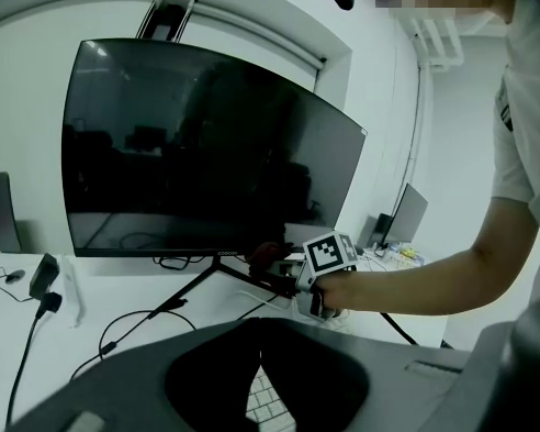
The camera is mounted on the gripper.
(1) farther from camera: point [178, 230] than point [317, 180]?
a: No b: Yes
Solution: a
(2) distance from camera to the wide monitor located at [205, 147]?
a: 45.8 centimeters b: 25.2 centimeters
Solution: b
(3) Estimate how far from the lens point [271, 101] is.
a: 14.3 centimeters b: 100.2 centimeters c: 52.4 centimeters d: 27.3 centimeters
Solution: d
(4) Measure how far point [130, 310] and point [178, 230] are from each other.
a: 68.9 centimeters b: 19.3 centimeters c: 36.5 centimeters
Solution: b
(5) Work out which of point [375, 183] and point [130, 310] is closer to the camera.
a: point [130, 310] b: point [375, 183]
Solution: a
(6) how far away is point [250, 95] from the camera in this shot
a: 55.8 centimeters b: 25.4 centimeters
Solution: b
(7) i need the depth for point [371, 288]
a: 38.6 centimeters b: 22.8 centimeters
Solution: b
